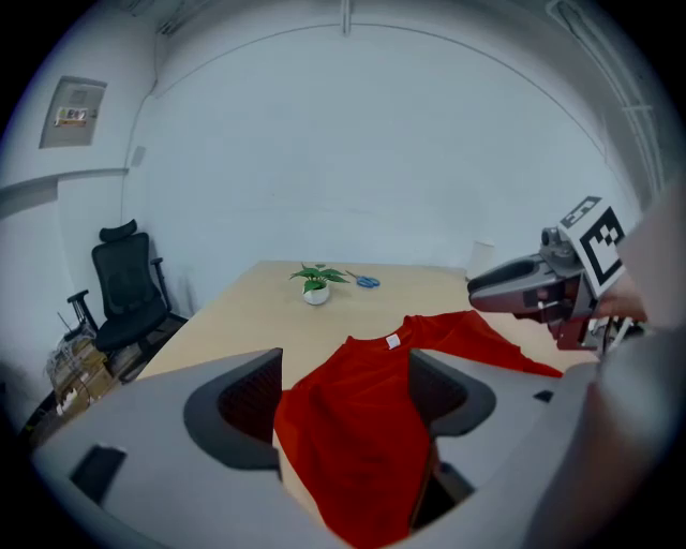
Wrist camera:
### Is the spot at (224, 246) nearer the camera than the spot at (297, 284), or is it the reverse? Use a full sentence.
Of the spot at (224, 246) and the spot at (297, 284), the one in front from the camera's view is the spot at (297, 284).

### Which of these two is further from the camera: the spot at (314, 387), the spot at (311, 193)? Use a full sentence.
Of the spot at (314, 387) and the spot at (311, 193), the one farther from the camera is the spot at (311, 193).

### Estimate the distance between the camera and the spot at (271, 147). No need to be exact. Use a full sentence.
The distance from the camera to the spot at (271, 147) is 615 mm.

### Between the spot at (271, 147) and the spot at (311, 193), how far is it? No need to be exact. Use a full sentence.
As the crow flies, the spot at (311, 193) to the spot at (271, 147) is 312 mm.

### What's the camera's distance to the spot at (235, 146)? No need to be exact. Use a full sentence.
Along the camera's viewing axis, the spot at (235, 146) is 609 mm out.

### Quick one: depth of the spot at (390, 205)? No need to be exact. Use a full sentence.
From the lens, the spot at (390, 205) is about 690 mm away.

